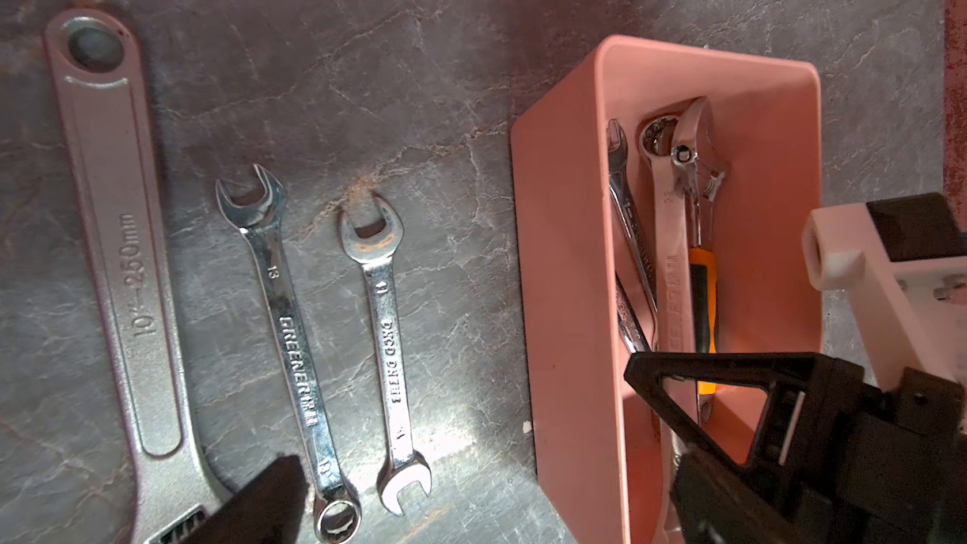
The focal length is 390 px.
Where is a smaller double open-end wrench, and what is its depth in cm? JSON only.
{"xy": [254, 218], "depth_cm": 16.8}
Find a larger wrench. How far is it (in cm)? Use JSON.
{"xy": [93, 55], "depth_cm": 14.5}
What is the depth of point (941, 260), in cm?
15.2
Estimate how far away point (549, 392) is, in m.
0.21
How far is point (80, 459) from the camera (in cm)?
14.9
